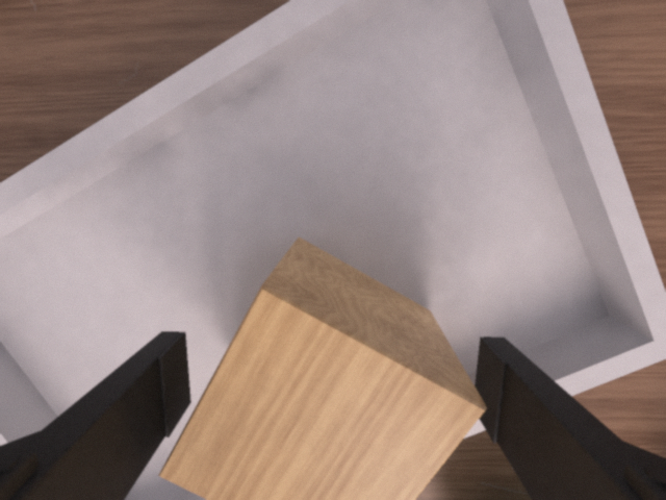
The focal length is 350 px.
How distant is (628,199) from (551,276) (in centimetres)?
3.5

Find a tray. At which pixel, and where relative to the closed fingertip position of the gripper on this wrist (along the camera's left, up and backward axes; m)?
(348, 164), offset (-0.005, 0.065, -0.014)

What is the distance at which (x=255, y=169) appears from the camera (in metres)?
0.121

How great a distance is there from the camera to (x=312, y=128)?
11.8 cm

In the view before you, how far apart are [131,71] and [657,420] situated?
235mm

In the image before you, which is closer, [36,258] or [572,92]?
[572,92]

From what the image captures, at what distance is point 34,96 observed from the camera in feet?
0.401

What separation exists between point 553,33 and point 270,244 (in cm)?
10.3

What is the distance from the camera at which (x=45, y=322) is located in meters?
0.138

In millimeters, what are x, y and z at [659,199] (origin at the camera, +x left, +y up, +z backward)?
(-112, 17, -121)

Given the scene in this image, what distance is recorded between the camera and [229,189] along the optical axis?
0.123 meters

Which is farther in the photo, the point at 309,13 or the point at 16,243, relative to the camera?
the point at 16,243

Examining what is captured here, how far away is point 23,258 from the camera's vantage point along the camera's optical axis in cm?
13.3

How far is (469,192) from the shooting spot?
4.72 inches

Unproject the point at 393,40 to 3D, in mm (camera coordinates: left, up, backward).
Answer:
(-19, 66, -111)

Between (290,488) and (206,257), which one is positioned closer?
(290,488)

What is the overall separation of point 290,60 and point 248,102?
0.019 meters

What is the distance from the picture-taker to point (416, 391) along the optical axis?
7.6 cm

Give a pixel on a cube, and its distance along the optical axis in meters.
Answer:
(327,394), 0.077 meters
